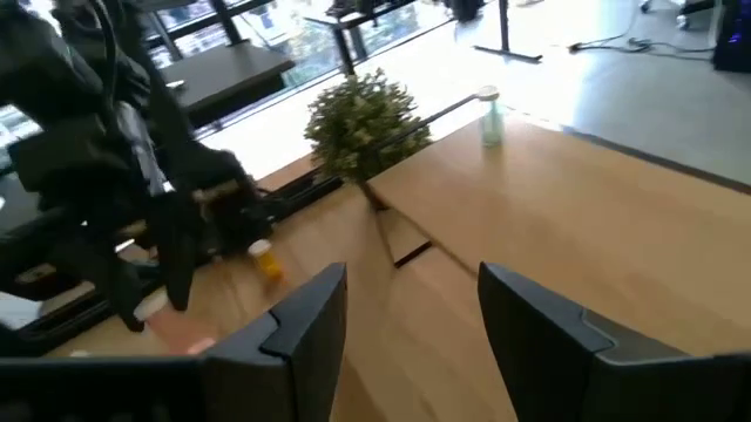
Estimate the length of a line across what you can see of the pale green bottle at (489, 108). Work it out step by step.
True size ≈ 6.7 cm
Opposite edges: (488, 85), (493, 145)
Apparent size = √((493 − 488)² + (145 − 85)²) = 60 px
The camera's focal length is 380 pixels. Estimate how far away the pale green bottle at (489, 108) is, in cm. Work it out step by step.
Depth = focal length × true size / apparent size = 380 × 6.7 / 60 = 42.4 cm
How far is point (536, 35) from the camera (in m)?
3.162
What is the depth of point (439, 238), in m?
0.342
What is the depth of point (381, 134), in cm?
49.8
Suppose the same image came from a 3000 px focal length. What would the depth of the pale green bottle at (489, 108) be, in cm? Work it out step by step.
Depth = focal length × true size / apparent size = 3000 × 6.7 / 60 = 335.0 cm
